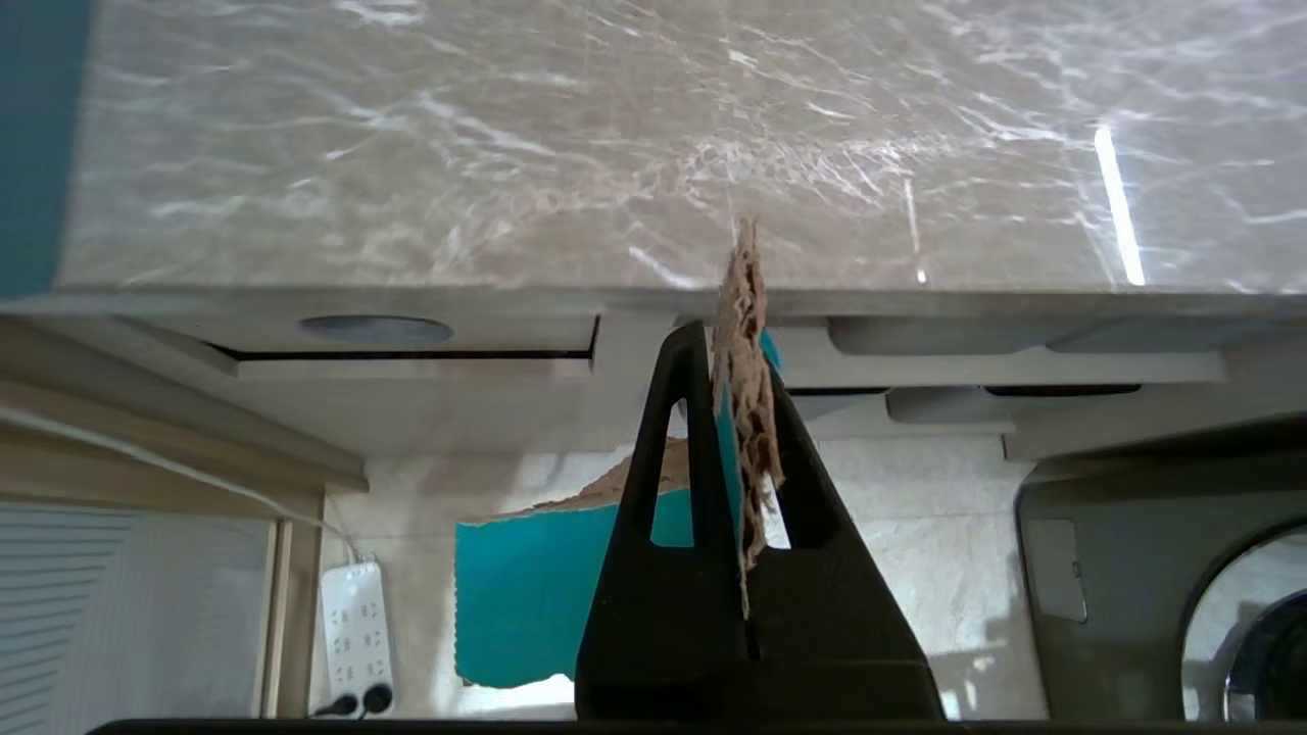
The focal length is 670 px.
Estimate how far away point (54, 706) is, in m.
0.56
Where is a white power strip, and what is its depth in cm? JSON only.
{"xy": [355, 631], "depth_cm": 102.1}
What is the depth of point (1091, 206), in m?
0.35
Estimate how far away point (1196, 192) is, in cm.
36.4
